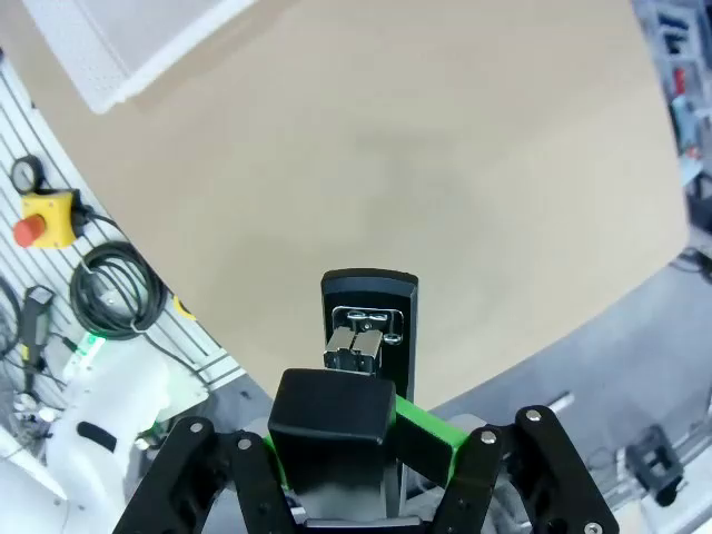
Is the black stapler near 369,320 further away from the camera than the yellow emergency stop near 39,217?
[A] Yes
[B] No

[B]

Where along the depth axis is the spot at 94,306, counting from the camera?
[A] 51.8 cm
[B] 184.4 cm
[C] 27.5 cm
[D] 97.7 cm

[A]

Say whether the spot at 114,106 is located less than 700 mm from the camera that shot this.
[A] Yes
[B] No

[A]

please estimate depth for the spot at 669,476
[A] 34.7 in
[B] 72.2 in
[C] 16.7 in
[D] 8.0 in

[B]

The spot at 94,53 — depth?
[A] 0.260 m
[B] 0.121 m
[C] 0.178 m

[A]

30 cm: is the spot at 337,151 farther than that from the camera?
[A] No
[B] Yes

[B]

